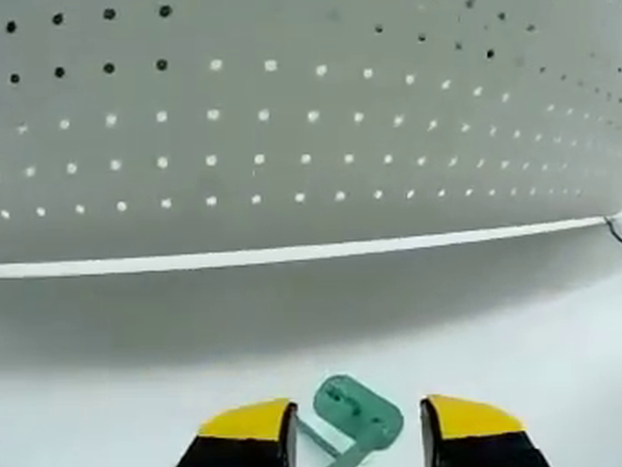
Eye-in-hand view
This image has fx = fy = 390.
Q1. How much distance lies between the spot at [86, 369] and the white perforated board at [270, 29], point to point?
A1. It comes to 189 mm.

Q2. How much distance lies between the spot at [446, 286] and the spot at [155, 191], point to point?
A2. It comes to 196 mm.

Q3. How much distance lies between the spot at [557, 17] and the spot at [586, 213], point to point?
A3. It comes to 248 mm.

Q4. How much distance lies between the spot at [506, 253] and the spot at [504, 55], point to point?
A4. It comes to 167 mm.

Q5. What distance separates the white perforated board at [270, 29] from the camera?
A5. About 158 mm.

Q6. Compare the depth of the spot at [586, 213] and the spot at [446, 286]. Which is farther?
A6. The spot at [586, 213] sits farther back.

Q7. Give the depth of the spot at [504, 55] relative to the camera.
A7. Its depth is about 195 mm.

Q8. camera-to-spot at [506, 253] minus camera-to-spot at [557, 17]?
A8. The gap is 111 mm.

